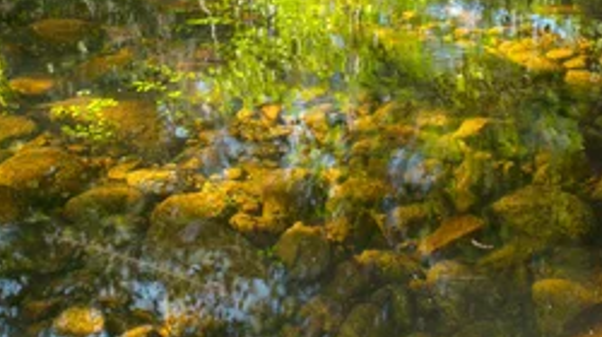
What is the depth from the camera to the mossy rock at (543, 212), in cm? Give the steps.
Edges: (493, 213), (594, 214)
Physical span parallel to the image plane ≈ 28.8 cm
Apparent span = √((594 − 493)² + (214 − 213)²) = 101 px
Focal length ≈ 940 px
Depth = focal length × physical span / apparent span = 940 × 28.8 / 101 = 268.0 cm
